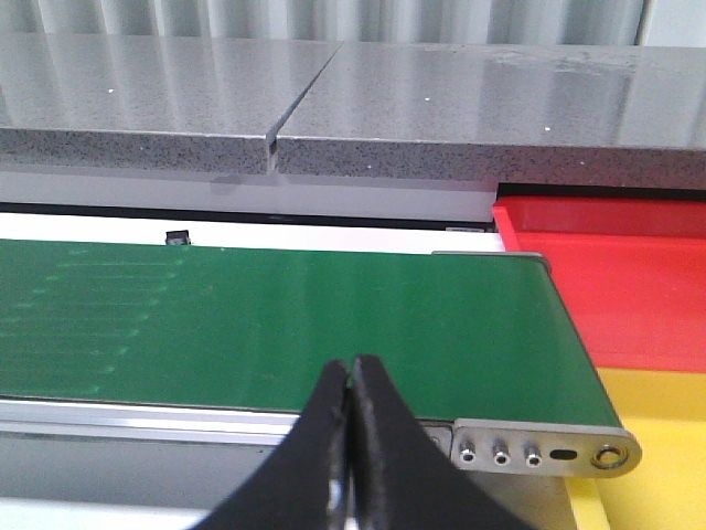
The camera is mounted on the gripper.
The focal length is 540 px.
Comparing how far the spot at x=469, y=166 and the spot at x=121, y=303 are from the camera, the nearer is the spot at x=121, y=303.
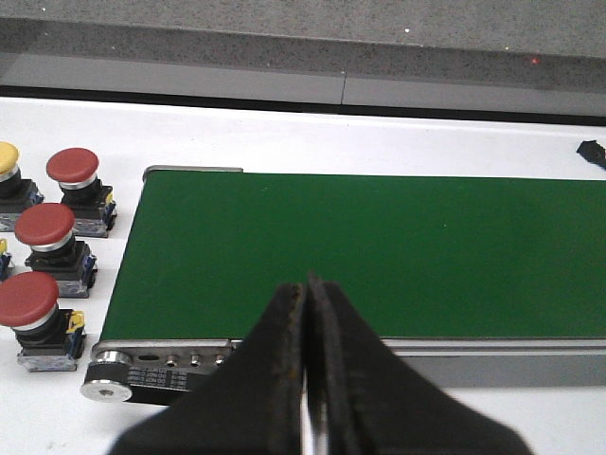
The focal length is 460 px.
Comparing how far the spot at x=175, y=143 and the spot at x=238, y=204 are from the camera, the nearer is the spot at x=238, y=204.
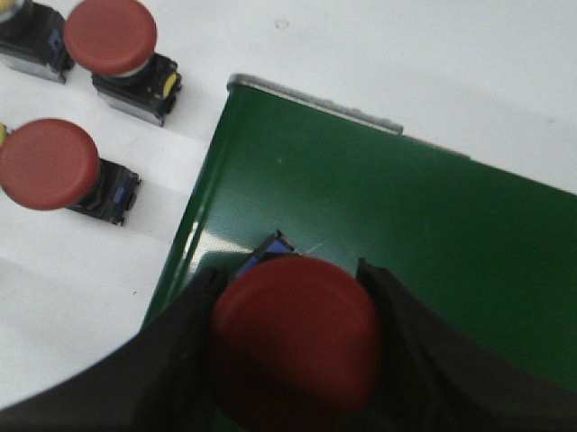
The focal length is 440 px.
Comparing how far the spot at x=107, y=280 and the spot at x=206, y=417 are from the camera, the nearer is the spot at x=206, y=417.
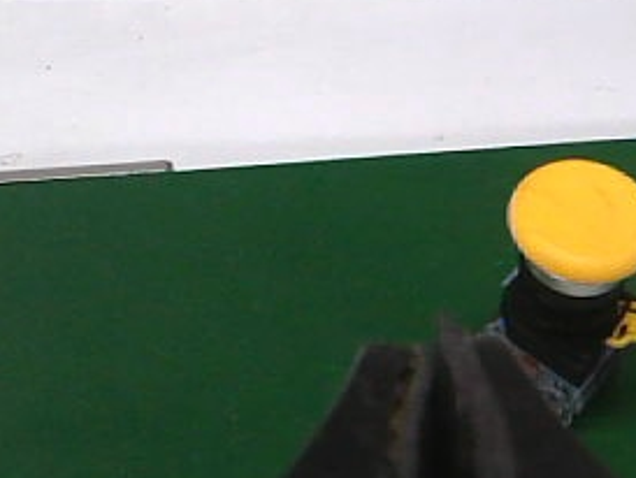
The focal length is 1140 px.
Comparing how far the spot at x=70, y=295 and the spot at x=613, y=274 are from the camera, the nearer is the spot at x=613, y=274.
